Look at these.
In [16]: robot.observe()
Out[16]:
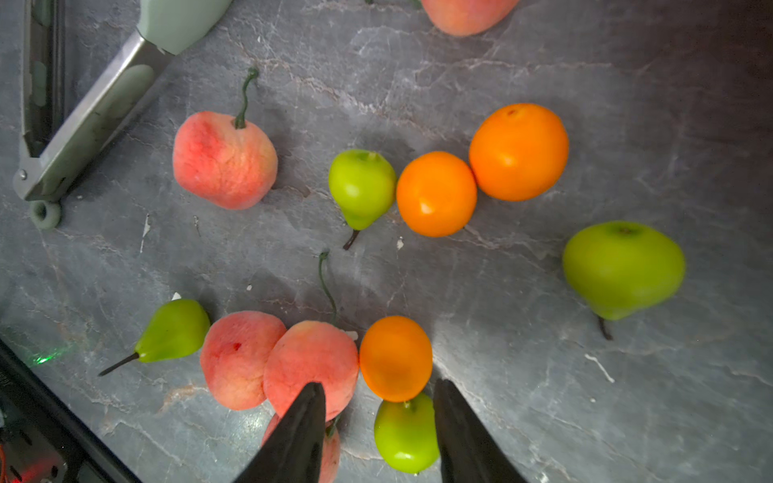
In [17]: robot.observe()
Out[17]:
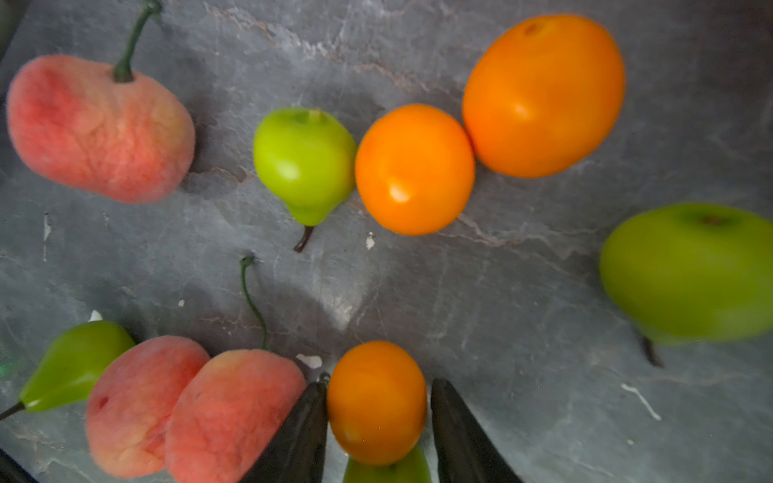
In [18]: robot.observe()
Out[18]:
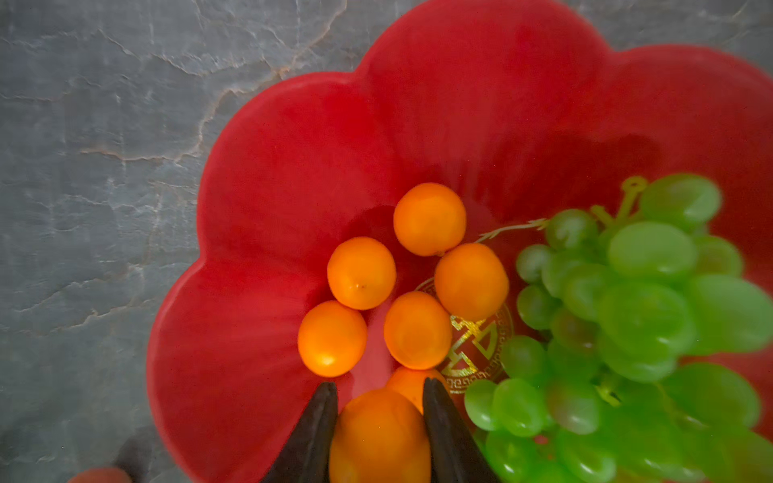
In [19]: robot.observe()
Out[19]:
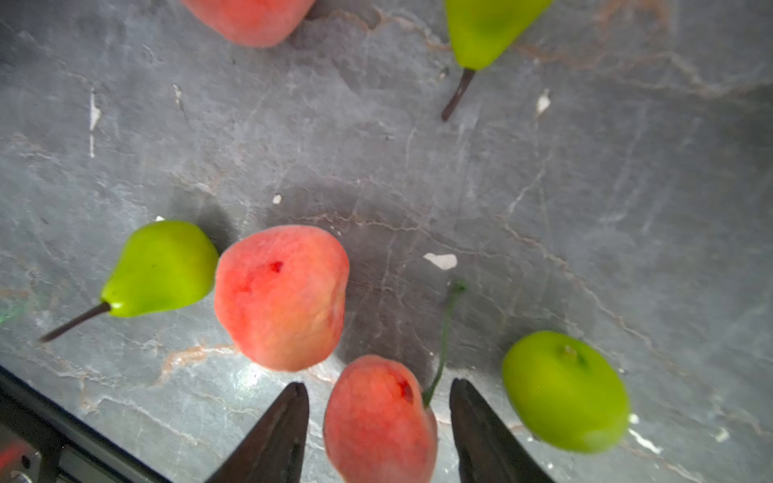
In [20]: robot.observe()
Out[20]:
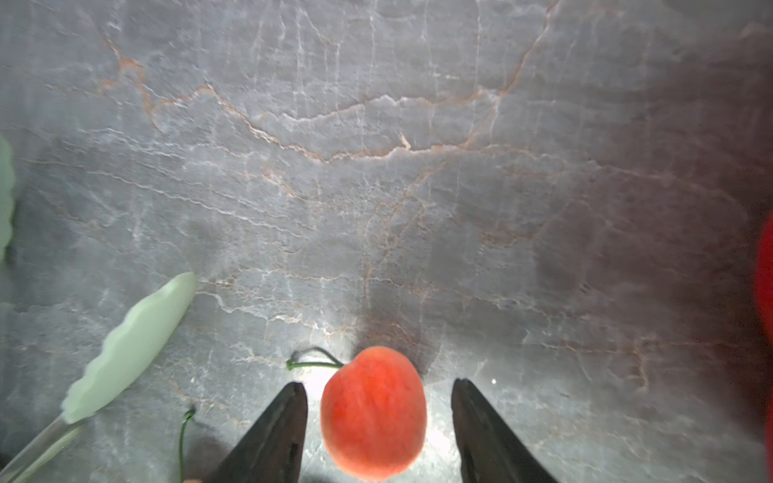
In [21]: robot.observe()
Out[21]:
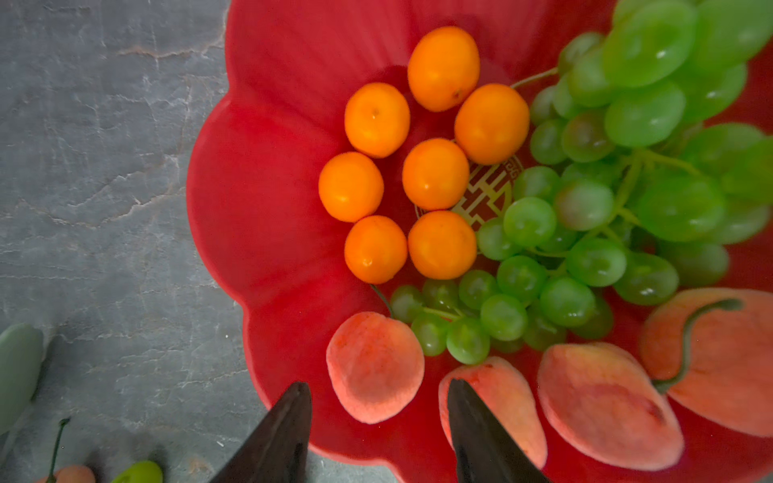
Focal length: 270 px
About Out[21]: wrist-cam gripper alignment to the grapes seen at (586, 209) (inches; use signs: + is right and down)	3.0, -2.1
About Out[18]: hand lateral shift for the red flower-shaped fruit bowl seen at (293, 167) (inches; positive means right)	-1.4
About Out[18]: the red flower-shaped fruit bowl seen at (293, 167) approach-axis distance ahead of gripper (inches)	2.2
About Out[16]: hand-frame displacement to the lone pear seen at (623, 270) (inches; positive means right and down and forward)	3.2, -1.5, 0.5
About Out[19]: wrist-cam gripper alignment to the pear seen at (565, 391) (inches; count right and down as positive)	2.1, -0.8
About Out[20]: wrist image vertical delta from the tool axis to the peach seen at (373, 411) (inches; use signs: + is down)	0.1
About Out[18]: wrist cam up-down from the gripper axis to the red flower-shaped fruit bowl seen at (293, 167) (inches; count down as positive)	-2.4
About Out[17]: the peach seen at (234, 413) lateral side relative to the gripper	left
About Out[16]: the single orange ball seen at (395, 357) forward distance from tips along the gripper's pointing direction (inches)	0.7
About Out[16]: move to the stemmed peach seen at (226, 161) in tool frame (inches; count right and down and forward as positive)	-2.4, -2.5, 2.1
